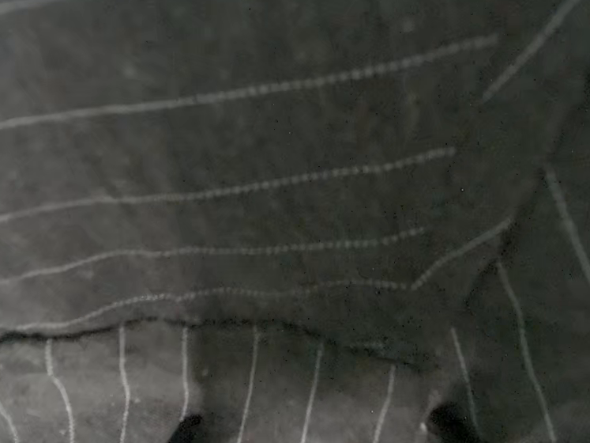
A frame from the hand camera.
### Which lies at the greater depth: the point at (16, 301) or the point at (577, 353)?
A: the point at (16, 301) B: the point at (577, 353)
A

### Between the striped cloth at (110, 85) and the point at (577, 353), how far is it?
A: 152 millimeters B: 35 millimeters C: 73 millimeters
C

### Say the depth of the striped cloth at (110, 85).
A: 147 millimeters B: 73 millimeters C: 298 millimeters
B

### Depth of the point at (121, 372) from the viewer?
A: 106 millimeters B: 306 millimeters C: 215 millimeters D: 151 millimeters
A

### Is the separation between the point at (435, 279) and the camera under 35 millimeters?
A: Yes B: No
B

### How far away does the point at (390, 382) sit from the point where this was shot?
A: 49 millimeters B: 91 millimeters
B

### What is the Euclidean distance between the point at (16, 154) and the point at (16, 301)?
A: 310 millimeters B: 68 millimeters C: 32 millimeters D: 145 millimeters
C

### How far is the point at (473, 274) from where the picture was taken?
A: 133 millimeters B: 44 millimeters C: 77 millimeters D: 231 millimeters
C

